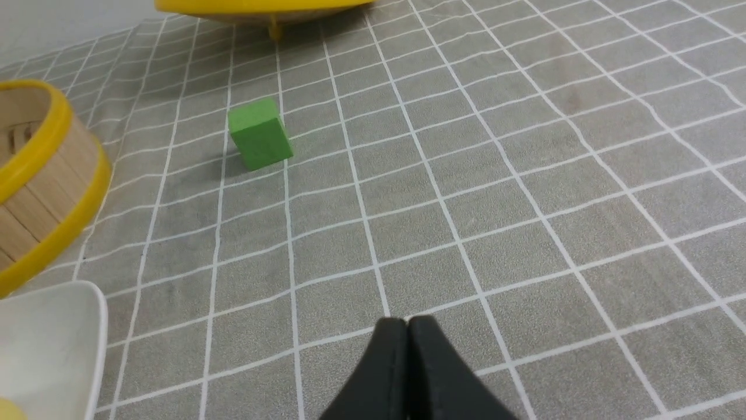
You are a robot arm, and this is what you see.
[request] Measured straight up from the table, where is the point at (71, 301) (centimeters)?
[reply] It's 2.1 centimeters up.
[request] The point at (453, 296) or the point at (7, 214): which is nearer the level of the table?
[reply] It's the point at (453, 296).
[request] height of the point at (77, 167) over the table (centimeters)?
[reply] Its height is 3.1 centimeters.
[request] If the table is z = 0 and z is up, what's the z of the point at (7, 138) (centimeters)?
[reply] Its height is 2.8 centimeters.
